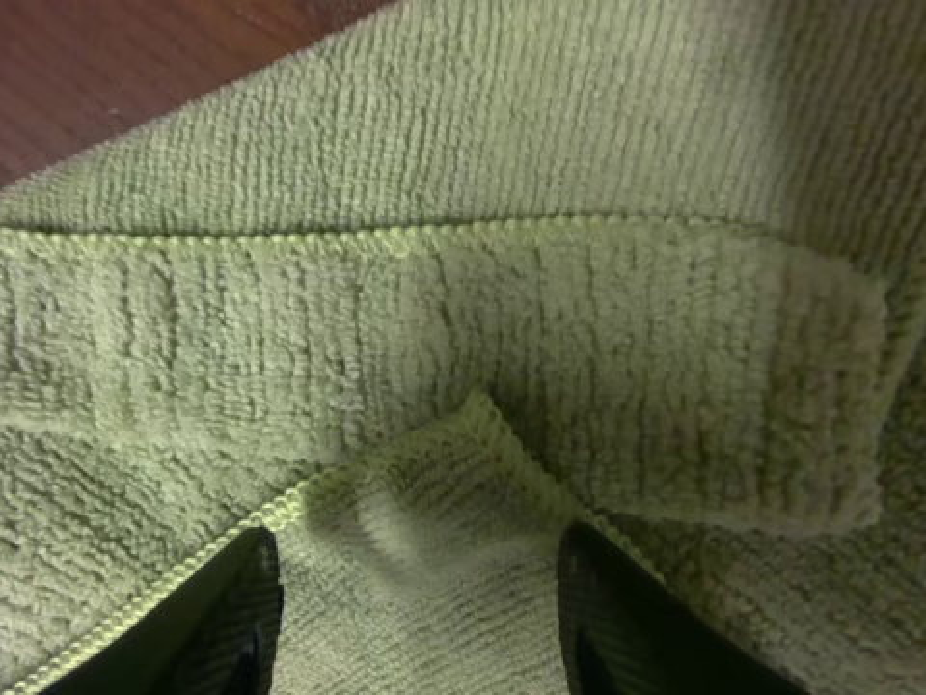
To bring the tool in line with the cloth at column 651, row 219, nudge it right.
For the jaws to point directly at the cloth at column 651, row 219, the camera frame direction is up.
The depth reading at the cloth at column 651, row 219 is 0.083 m.
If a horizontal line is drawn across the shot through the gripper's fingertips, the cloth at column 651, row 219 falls above it.
